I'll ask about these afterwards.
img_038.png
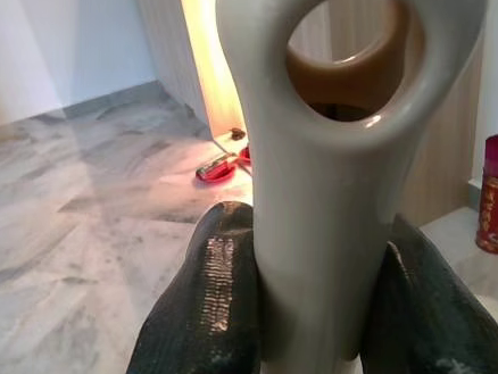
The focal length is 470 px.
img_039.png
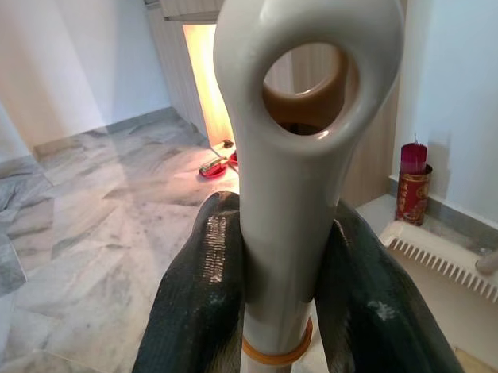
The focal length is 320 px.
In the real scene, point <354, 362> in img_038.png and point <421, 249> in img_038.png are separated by 2.9 centimeters, point to point.
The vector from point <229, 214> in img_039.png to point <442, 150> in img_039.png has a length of 118.7 centimeters.
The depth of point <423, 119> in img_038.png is 6.0 centimeters.
